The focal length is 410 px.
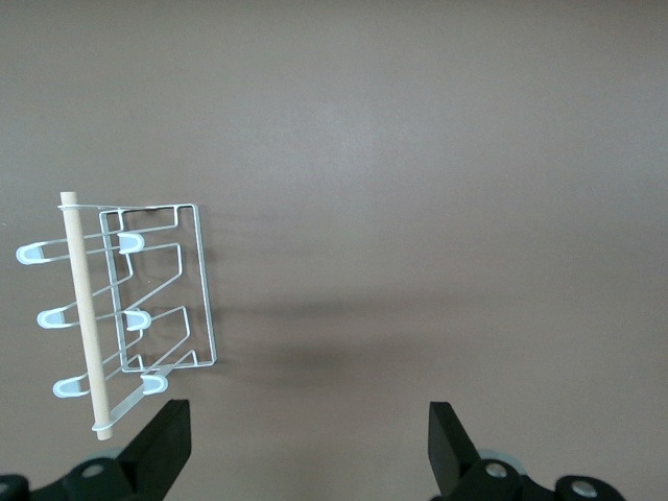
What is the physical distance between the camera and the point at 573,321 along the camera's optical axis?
56.2cm

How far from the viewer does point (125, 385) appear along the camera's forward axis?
0.575 metres

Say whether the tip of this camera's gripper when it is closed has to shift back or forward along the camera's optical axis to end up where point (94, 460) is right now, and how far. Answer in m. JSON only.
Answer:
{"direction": "back", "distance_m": 0.057}

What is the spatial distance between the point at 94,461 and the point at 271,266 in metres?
0.450

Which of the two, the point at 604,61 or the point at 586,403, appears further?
the point at 586,403

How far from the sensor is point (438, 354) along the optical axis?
56.9 cm

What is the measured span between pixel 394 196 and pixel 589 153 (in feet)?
0.870

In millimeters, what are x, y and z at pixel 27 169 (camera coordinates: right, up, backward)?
(-417, 115, -540)

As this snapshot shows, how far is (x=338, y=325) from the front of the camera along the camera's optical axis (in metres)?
0.565

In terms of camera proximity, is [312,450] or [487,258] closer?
[487,258]

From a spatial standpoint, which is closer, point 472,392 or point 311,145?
point 311,145

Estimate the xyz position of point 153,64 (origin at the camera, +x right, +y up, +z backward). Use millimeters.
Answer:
(-239, 249, -522)

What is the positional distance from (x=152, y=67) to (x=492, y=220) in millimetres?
491

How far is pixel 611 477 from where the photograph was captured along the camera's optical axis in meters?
0.591

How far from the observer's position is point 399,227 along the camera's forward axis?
54.7 centimetres

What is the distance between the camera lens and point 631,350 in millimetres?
567

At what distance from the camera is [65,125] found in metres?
0.533

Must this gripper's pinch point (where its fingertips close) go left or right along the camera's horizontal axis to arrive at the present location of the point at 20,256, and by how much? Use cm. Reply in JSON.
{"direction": "left", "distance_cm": 31.0}

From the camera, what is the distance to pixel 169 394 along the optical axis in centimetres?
58.0

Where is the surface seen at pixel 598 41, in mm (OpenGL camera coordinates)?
(336, 275, -515)

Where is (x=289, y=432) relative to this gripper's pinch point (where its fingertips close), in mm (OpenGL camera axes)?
(-59, -196, -421)

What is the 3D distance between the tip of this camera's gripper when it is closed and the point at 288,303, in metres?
0.401

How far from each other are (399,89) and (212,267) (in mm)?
345

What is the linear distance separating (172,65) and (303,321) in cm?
38.1

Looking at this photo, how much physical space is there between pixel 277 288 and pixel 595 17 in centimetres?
54.2
